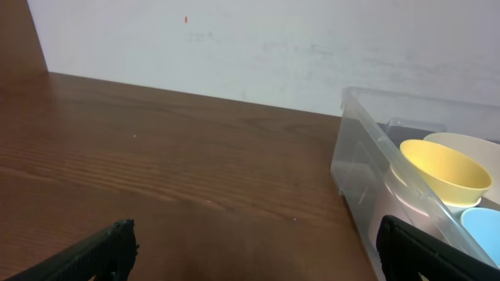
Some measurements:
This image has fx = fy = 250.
- In 3D, how far are the fingertips from the container at (387, 118)?
- 14.2 inches.
- Current distance from fingertips to the yellow bowl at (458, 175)?
- 9.5 inches.
